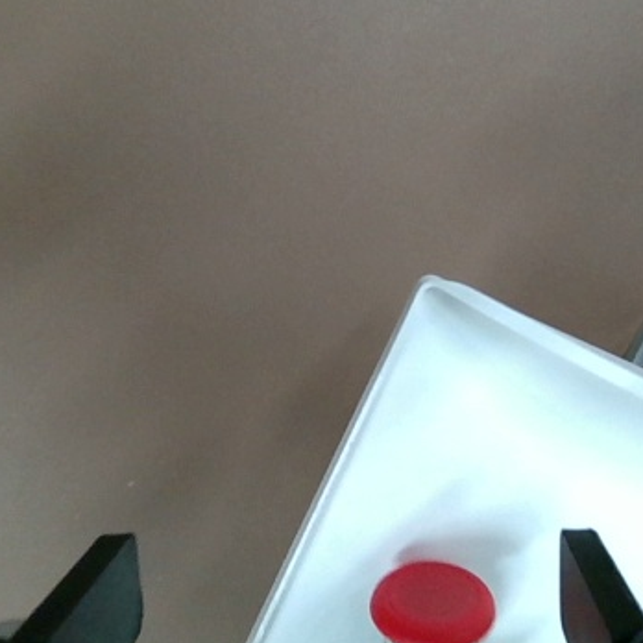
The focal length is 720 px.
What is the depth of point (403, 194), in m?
0.36
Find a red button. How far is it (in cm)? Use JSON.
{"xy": [431, 605], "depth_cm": 22.3}
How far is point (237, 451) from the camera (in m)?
0.39
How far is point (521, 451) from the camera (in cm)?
23.2
